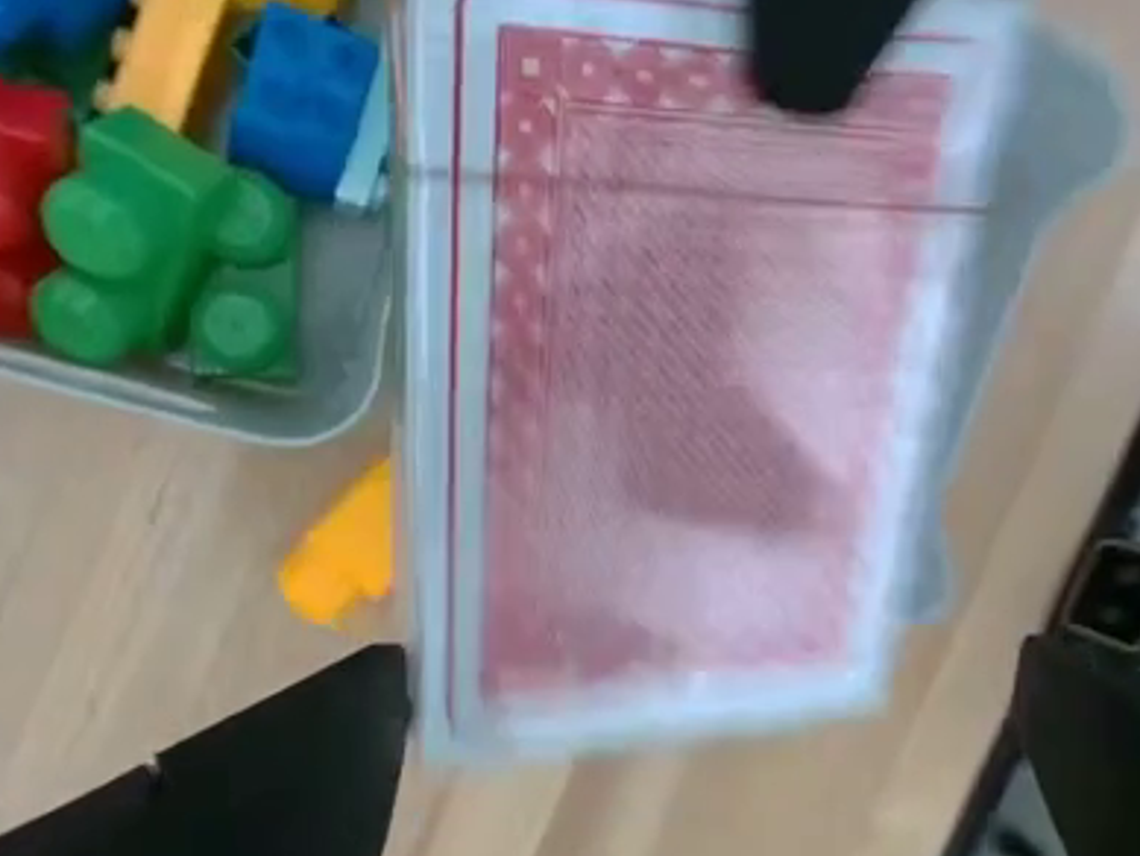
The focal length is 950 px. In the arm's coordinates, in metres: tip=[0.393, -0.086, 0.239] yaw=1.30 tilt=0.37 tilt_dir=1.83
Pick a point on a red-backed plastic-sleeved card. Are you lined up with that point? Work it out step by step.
Red-backed plastic-sleeved card: at (684, 364)
Going straight down, the gripper lands at: (698, 664)
Gap right in the image ≈ -0.006 m
Gap up in the image ≈ 0.035 m
Image right, in the arm's axes = (cos(yaw), sin(yaw)) = (cos(1.30), sin(1.30)) = (0.267, 0.964)
Image up, in the arm's axes = (-sin(yaw), cos(yaw)) = (-0.964, 0.267)
Move = gap right · image right + gap up · image up = -0.006 · (0.267, 0.964) + 0.035 · (-0.964, 0.267) = (-0.035, 0.004) m
New position = tip + move = (0.393, -0.086) + (-0.035, 0.004) = (0.358, -0.082) m
Length of the move = √((-0.035)² + 0.004²) = 0.035 m
Lined up (within 0.02 m)? 0.035 ≥ 0.02, so no
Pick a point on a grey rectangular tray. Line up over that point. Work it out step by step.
Grey rectangular tray: at (309, 364)
Going straight down, the gripper lands at: (698, 664)
Gap right in the image ≈ -0.039 m
Gap up in the image ≈ 0.032 m
Image right, in the arm's axes = (cos(yaw), sin(yaw)) = (cos(1.30), sin(1.30)) = (0.267, 0.964)
Image up, in the arm's axes = (-sin(yaw), cos(yaw)) = (-0.964, 0.267)
Move = gap right · image right + gap up · image up = -0.039 · (0.267, 0.964) + 0.032 · (-0.964, 0.267) = (-0.041, -0.029) m
New position = tip + move = (0.393, -0.086) + (-0.041, -0.029) = (0.352, -0.115) m
Length of the move = √((-0.041)² + (-0.029)²) = 0.050 m
Lined up already (within 0.02 m)? 0.050 ≥ 0.02, so no
